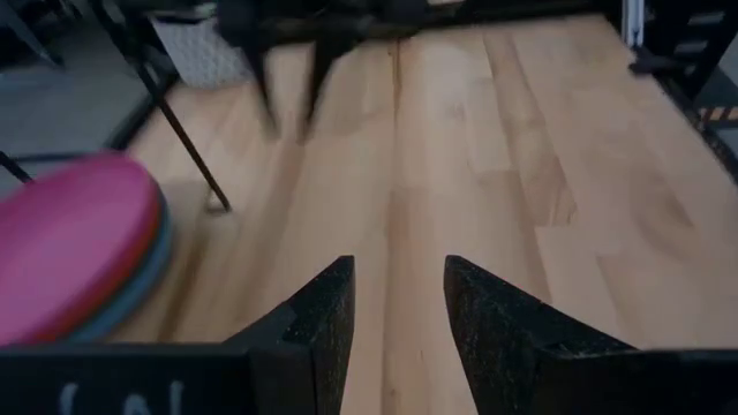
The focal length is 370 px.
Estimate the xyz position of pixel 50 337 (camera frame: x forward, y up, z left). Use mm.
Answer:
(249, -85, 217)

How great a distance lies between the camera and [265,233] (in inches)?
15.83

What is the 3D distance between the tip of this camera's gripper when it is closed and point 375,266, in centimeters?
25.2

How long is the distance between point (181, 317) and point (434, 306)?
9.16 inches

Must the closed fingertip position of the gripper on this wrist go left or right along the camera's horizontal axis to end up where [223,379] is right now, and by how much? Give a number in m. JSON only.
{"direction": "left", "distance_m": 0.024}

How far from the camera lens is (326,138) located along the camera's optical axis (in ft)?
1.635

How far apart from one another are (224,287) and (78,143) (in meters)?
2.595

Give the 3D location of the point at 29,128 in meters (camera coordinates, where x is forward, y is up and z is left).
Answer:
(2.476, 0.554, 2.293)

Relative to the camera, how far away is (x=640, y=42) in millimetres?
551

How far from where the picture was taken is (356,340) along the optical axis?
0.314 m

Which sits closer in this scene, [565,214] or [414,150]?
[565,214]

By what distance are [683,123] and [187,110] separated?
2.240 feet

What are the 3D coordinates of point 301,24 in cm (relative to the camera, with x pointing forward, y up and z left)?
(25.1, 12.6, 4.7)

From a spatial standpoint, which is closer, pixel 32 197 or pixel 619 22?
pixel 32 197

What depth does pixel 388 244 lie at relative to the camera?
14.70 inches

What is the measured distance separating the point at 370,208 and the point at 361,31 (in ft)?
0.634

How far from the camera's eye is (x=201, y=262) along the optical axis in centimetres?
38.5

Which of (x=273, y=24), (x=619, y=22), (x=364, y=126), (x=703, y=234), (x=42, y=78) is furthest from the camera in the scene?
(x=42, y=78)

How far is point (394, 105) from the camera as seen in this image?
0.530 m

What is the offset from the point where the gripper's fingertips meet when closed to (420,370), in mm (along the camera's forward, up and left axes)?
(183, -106, -28)

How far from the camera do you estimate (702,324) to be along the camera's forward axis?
0.287 meters

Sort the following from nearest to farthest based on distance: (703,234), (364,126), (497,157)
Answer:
1. (703,234)
2. (497,157)
3. (364,126)

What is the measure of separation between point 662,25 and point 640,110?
30.6 cm

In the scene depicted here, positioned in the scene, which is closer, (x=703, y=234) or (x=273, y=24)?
(x=273, y=24)

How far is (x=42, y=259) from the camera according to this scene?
289 millimetres

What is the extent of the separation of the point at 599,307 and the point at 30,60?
175.16 inches

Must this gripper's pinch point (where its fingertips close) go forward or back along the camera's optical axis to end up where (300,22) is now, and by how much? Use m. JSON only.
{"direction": "forward", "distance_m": 0.140}
